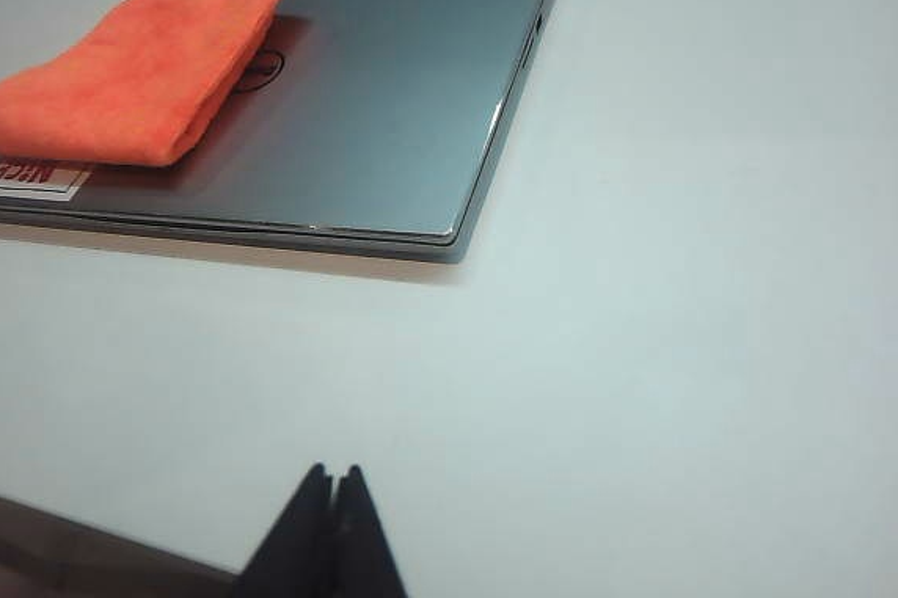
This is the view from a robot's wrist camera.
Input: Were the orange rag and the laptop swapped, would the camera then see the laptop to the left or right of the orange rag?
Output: left
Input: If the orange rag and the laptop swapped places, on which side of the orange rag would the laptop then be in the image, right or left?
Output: left
